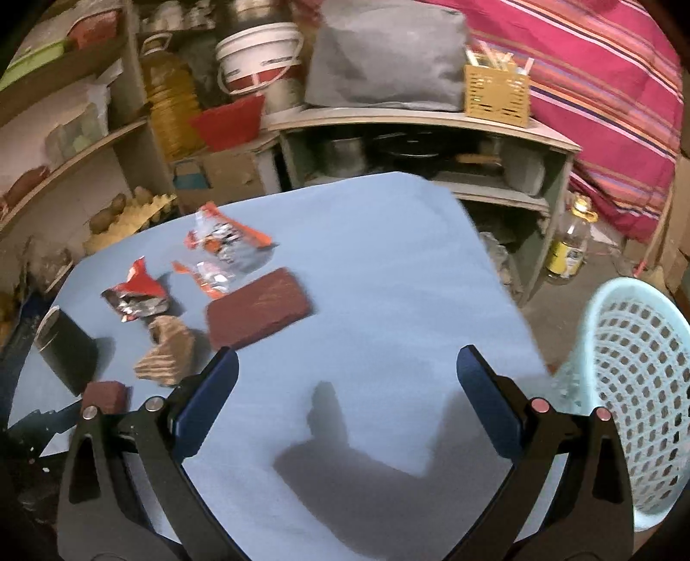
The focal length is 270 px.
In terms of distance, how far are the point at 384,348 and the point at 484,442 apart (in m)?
0.093

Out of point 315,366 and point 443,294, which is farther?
point 443,294

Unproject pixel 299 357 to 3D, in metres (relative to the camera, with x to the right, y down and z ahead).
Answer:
(-0.031, 0.058, 0.180)

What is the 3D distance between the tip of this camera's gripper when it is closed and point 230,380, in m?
0.059

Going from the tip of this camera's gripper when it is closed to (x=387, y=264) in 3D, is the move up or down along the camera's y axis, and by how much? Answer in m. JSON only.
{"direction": "up", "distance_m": 0.046}

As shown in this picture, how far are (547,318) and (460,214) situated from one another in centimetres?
68.8

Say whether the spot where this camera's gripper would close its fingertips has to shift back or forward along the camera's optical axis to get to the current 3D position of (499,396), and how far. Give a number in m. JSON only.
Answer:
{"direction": "back", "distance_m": 0.059}

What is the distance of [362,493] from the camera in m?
0.108

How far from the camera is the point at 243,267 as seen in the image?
262 millimetres

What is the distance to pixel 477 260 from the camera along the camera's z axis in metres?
0.226

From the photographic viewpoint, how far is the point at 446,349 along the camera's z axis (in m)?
0.167

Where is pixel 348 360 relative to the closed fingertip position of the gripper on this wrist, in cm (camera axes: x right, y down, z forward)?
(0.2, 2.1, 4.5)

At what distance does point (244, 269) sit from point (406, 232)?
17.2 centimetres

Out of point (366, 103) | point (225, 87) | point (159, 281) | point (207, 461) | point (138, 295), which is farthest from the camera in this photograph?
point (225, 87)

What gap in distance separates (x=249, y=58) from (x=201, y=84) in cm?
27.0

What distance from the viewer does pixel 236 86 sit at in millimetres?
661

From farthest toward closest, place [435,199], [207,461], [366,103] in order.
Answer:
[366,103] → [435,199] → [207,461]

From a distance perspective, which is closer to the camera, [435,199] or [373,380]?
[373,380]

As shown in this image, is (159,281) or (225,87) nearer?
(159,281)

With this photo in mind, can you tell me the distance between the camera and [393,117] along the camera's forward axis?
0.503 meters

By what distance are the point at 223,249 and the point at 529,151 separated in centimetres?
71.6

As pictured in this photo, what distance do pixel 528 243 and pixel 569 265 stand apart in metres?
0.249

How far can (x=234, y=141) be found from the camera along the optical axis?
0.613 m

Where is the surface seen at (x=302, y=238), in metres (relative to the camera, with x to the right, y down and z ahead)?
(-0.045, -0.039, 0.287)

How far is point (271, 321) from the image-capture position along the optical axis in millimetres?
195

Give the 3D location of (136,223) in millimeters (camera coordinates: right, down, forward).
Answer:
(-575, -142, 562)

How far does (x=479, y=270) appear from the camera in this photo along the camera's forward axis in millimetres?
216
